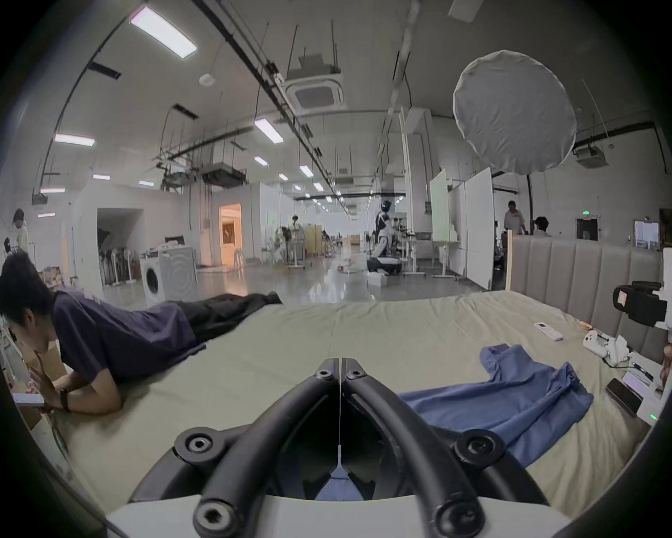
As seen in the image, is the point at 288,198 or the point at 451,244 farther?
the point at 288,198

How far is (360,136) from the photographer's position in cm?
633.7

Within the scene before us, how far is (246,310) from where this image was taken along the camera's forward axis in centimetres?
97.6

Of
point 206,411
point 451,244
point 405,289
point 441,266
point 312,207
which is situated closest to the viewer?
point 206,411

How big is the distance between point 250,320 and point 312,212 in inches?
278.31

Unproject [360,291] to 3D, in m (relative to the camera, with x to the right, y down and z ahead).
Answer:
(0.389, 0.348, 3.166)

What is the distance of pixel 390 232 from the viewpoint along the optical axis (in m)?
3.988

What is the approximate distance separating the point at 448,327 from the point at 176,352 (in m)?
0.963

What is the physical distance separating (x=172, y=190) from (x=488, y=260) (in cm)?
929.5

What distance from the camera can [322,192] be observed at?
7.626 meters

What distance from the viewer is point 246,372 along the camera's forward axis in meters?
0.482

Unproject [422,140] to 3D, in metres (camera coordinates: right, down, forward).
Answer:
(2.730, -4.106, 5.288)

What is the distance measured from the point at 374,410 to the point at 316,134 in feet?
26.614

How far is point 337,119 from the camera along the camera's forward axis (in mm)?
5661

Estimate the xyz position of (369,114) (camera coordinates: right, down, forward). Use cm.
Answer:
(106.2, -501.6, 534.4)

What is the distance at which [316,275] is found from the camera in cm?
461.4

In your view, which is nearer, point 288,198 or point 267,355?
point 267,355

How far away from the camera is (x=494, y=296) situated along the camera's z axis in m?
0.926

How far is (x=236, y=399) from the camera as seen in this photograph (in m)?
0.372

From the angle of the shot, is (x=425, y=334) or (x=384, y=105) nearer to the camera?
(x=425, y=334)

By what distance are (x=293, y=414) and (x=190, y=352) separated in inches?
27.57

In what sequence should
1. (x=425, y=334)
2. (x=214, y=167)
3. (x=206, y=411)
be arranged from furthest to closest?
(x=214, y=167) → (x=425, y=334) → (x=206, y=411)

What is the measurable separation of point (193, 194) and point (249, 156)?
256.3cm
